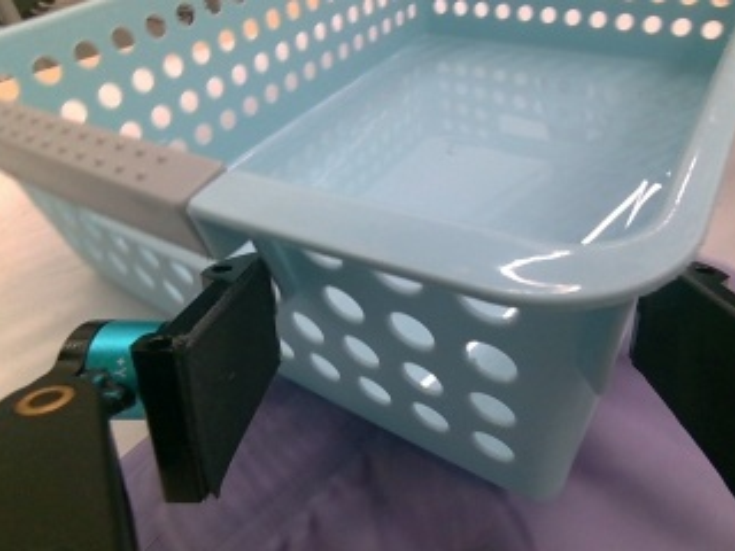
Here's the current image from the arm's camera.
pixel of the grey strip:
column 86, row 173
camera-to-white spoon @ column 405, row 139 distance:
Not in view.
